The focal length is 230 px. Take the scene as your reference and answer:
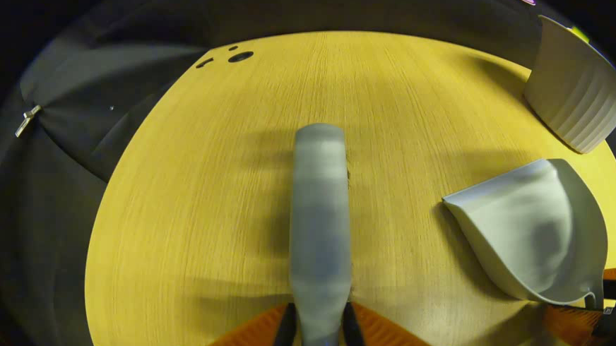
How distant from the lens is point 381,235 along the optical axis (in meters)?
0.162

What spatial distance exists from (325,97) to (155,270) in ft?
0.967

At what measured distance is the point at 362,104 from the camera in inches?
10.04

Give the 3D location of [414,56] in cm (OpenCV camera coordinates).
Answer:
(18.4, -24.6, 32.5)

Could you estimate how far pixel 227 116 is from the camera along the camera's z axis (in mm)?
279

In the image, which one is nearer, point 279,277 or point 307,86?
point 279,277

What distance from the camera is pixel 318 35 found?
1.405 ft

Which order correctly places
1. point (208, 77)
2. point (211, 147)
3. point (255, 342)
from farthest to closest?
1. point (208, 77)
2. point (211, 147)
3. point (255, 342)

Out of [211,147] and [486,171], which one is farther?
[211,147]

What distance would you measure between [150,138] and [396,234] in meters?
0.370

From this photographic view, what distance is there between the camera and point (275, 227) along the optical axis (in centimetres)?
17.9

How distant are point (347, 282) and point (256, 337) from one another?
0.058 m

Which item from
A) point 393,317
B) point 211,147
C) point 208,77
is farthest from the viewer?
point 208,77

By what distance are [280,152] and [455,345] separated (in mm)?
255

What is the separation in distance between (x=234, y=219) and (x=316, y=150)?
104mm

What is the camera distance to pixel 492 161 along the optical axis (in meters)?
0.186

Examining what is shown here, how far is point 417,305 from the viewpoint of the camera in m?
0.124

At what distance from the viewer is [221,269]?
0.163 meters

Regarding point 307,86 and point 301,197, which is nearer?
point 301,197

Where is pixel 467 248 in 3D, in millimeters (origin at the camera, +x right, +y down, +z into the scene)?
(133, 65, 143)

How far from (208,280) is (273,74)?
13.07 inches

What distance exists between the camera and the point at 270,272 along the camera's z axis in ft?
0.511

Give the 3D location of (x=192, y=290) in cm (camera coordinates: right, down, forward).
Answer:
(-10.3, 11.1, 15.3)
